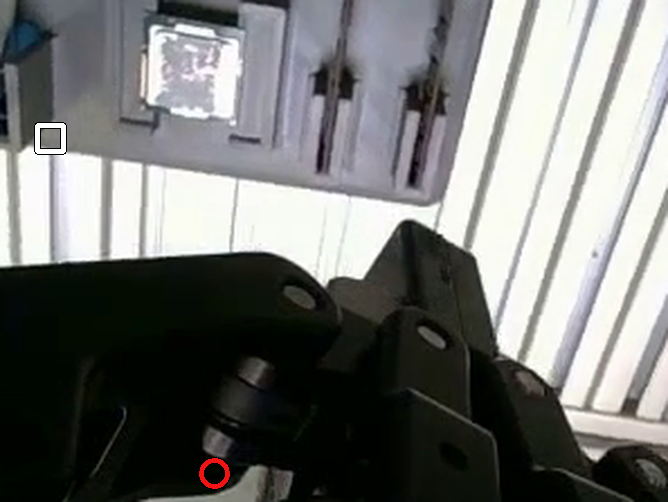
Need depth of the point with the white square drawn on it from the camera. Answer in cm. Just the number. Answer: 36.8
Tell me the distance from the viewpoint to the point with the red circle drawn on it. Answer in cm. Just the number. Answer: 10.7
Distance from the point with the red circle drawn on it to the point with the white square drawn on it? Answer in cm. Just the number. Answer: 28.8
